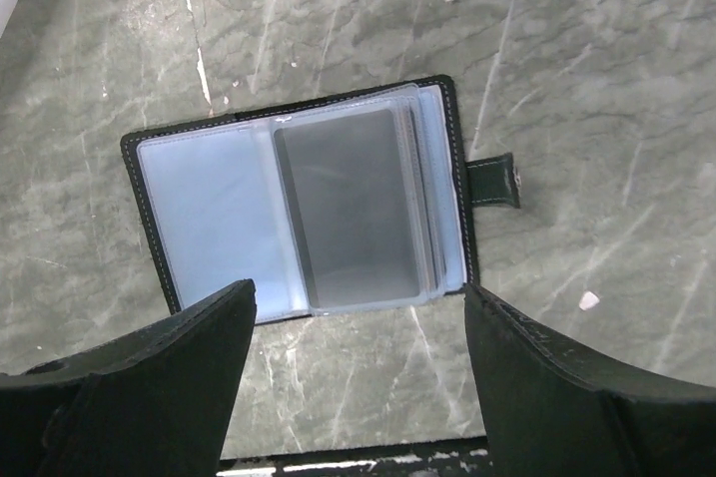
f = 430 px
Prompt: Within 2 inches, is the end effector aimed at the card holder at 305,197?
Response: Yes.

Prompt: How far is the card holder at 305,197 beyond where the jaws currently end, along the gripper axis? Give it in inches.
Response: That'd be 2.3 inches.

